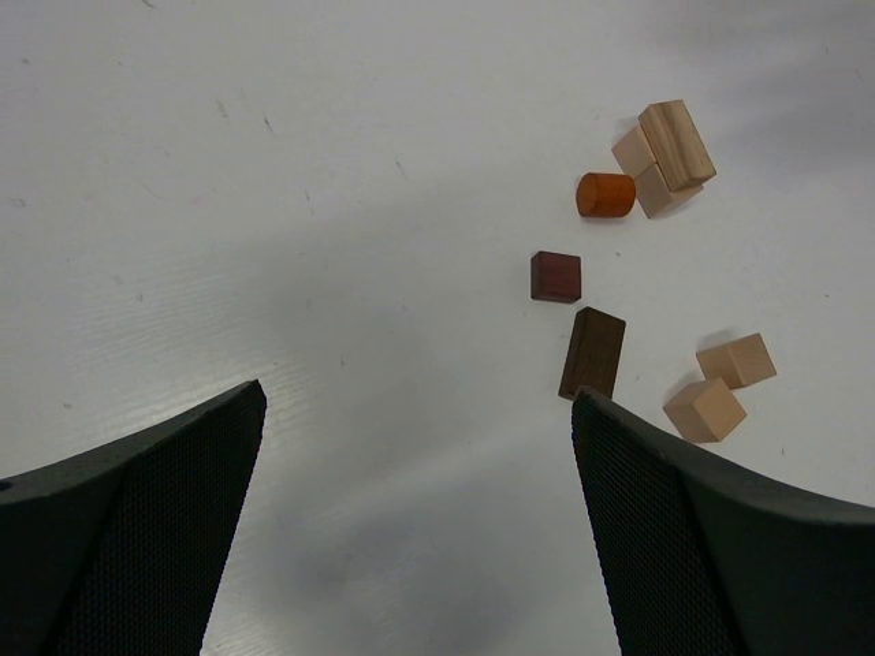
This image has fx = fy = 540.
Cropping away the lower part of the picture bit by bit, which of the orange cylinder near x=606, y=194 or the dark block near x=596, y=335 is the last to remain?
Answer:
The orange cylinder.
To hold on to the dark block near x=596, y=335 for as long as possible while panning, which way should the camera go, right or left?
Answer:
Right.
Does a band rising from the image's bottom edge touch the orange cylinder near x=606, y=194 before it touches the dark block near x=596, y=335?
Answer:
No.
